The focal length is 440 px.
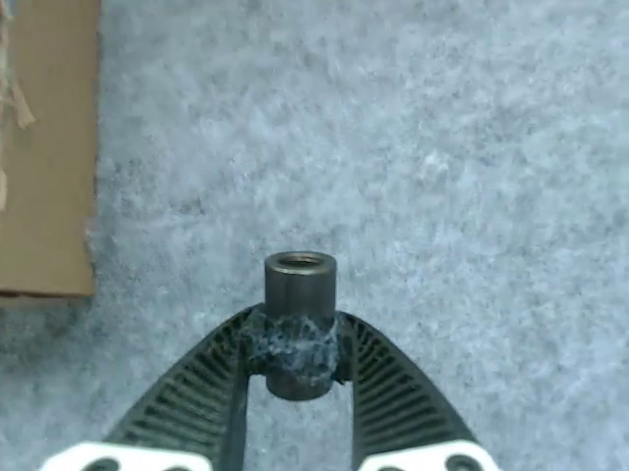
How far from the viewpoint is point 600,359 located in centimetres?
14.2

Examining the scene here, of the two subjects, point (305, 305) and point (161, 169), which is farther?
point (161, 169)

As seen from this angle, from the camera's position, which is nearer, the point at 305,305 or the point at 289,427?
the point at 305,305

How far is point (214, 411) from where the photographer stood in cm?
8.6

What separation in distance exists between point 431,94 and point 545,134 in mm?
43

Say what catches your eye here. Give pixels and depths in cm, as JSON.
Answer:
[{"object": "dark sleeve", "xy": [299, 285], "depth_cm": 10.1}]

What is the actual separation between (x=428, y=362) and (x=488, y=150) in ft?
0.258

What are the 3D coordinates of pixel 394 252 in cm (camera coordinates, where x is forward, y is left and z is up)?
(16.1, -2.5, -0.6)

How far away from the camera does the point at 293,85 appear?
0.182m

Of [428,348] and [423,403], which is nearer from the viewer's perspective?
[423,403]

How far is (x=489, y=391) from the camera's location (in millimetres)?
147

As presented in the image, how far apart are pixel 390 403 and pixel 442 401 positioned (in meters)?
0.010

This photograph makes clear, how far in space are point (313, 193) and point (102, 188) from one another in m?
0.093

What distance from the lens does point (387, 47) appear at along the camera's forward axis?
176 mm

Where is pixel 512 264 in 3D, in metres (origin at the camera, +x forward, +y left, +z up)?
(0.152, -0.064, -0.010)

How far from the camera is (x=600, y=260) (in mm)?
147

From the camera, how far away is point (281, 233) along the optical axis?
0.563 ft

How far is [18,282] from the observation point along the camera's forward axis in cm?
14.4
